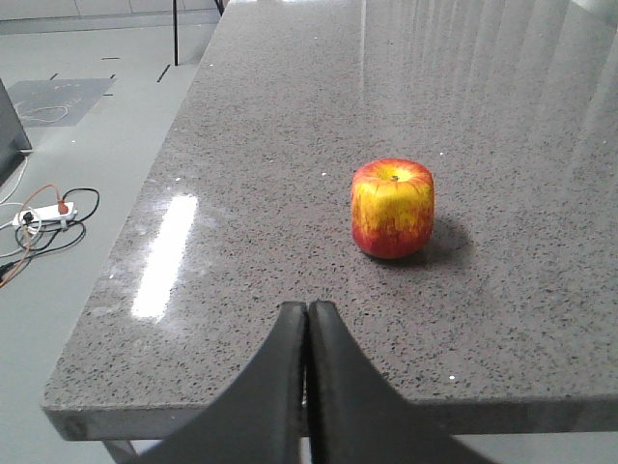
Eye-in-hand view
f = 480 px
1. Is the apple's width under 8.2 cm? Return a boolean.
true
